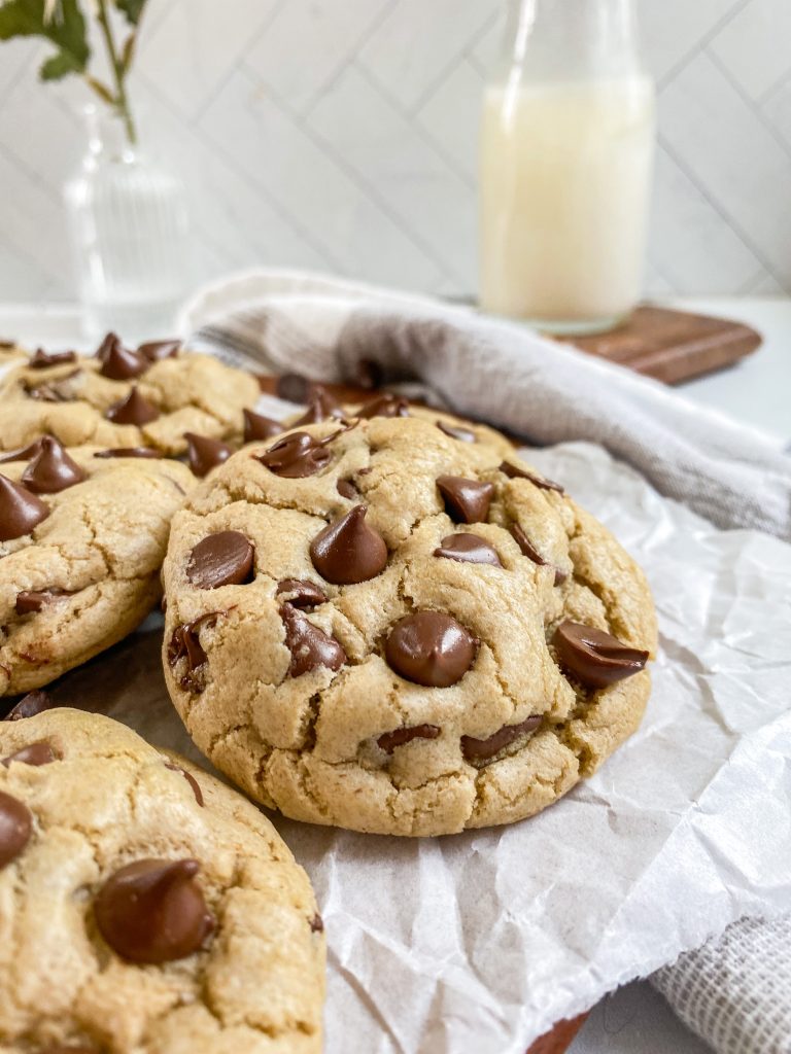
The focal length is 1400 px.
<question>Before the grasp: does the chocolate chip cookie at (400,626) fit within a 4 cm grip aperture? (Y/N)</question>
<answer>N</answer>
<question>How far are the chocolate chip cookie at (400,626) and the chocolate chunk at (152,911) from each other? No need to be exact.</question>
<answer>5 cm</answer>
